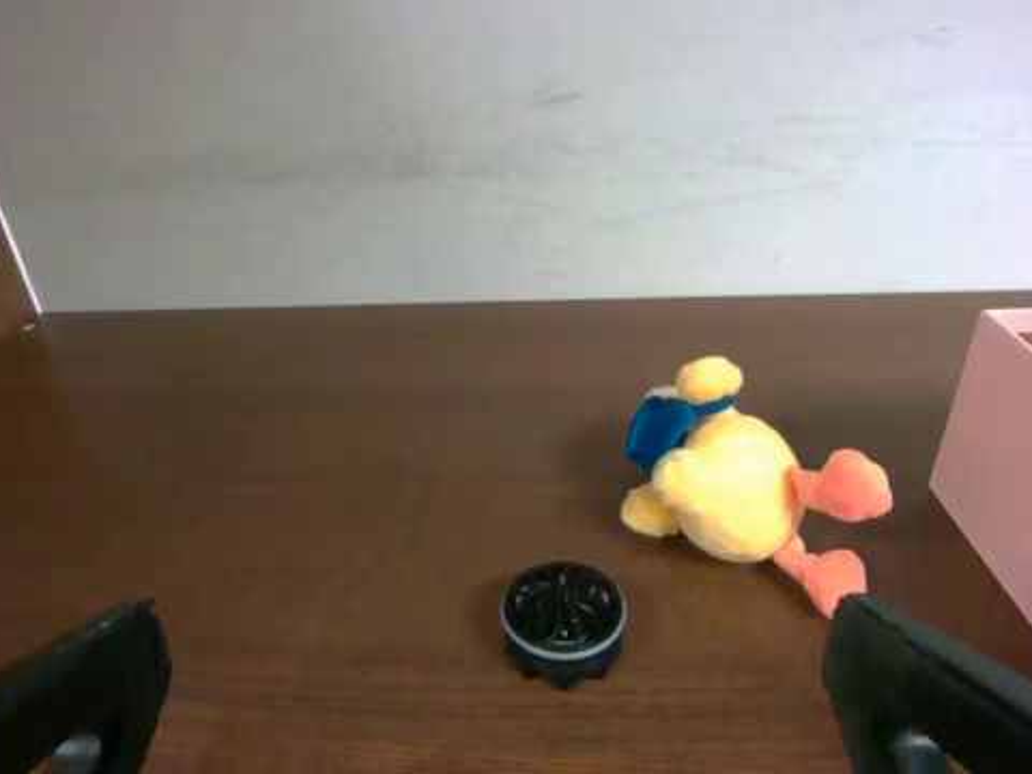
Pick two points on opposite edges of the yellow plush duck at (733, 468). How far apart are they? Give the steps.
Actual size ≈ 10.9 cm
Endpoints: (632, 423), (852, 521)
Apparent size = √((852 − 632)² + (521 − 423)²) = 241 px
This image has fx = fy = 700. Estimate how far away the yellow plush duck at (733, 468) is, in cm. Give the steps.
Depth = focal length × actual size ÷ apparent size = 700 × 10.9 ÷ 241 = 31.7 cm
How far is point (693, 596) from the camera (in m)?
0.319
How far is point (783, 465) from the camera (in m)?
0.315
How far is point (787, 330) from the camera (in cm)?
54.4
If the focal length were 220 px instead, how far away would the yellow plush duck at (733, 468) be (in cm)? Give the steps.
Depth = focal length × actual size ÷ apparent size = 220 × 10.9 ÷ 241 = 10.0 cm
